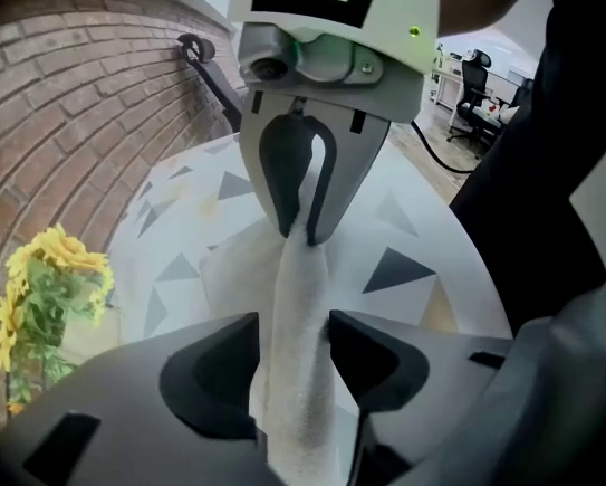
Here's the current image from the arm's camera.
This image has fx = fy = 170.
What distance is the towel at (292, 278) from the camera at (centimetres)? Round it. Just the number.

12

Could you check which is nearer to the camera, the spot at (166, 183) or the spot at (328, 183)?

spot at (328, 183)

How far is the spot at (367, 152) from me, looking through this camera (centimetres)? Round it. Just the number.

8

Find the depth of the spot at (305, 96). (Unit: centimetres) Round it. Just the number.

7

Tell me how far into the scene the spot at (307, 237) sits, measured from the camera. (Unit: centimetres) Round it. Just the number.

13

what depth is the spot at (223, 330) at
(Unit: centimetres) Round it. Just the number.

7

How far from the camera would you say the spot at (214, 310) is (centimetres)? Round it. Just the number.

16

